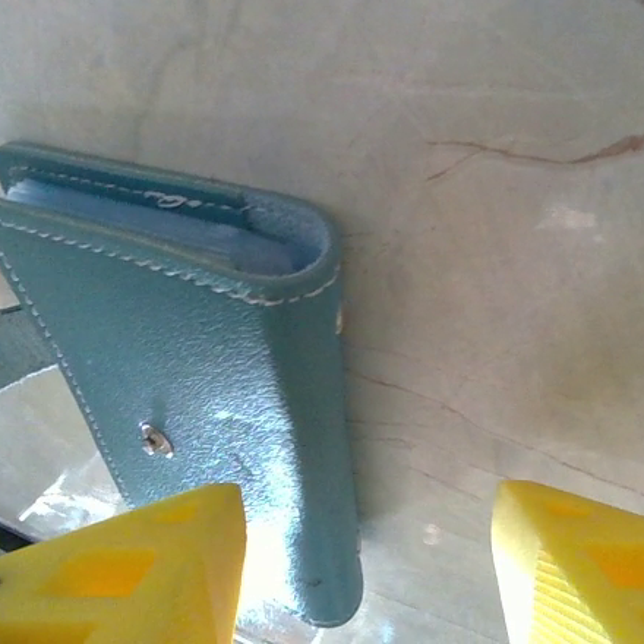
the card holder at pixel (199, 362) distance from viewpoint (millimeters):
96
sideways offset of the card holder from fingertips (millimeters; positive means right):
-28
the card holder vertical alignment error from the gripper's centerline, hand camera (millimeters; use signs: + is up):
20
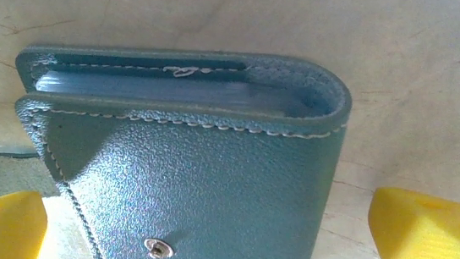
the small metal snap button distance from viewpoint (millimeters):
98
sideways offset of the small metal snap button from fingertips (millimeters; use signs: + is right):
-13
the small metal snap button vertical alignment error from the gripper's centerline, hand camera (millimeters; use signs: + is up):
-15
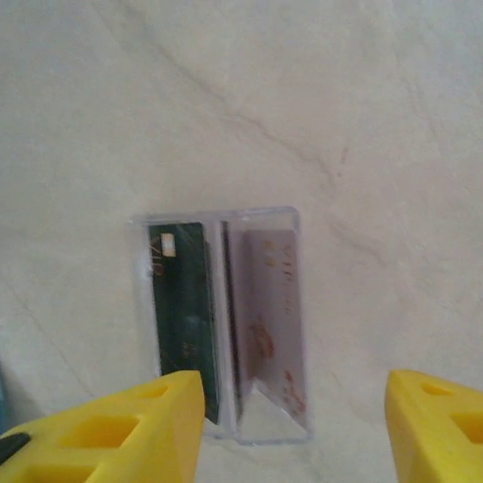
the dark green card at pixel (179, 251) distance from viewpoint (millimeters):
180
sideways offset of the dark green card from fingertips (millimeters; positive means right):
-51
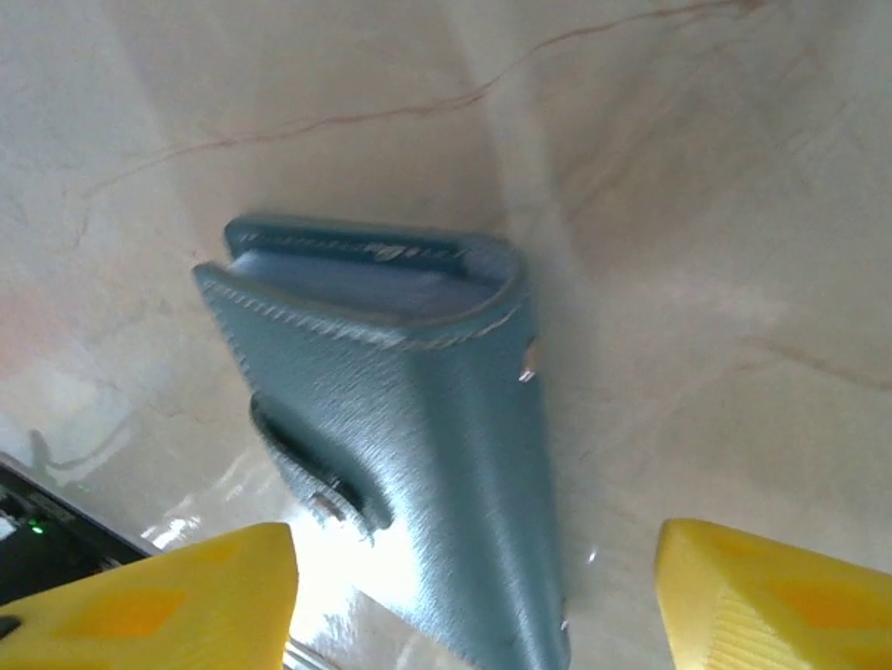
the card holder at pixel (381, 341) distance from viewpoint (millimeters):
85
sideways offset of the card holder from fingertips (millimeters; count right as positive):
-14
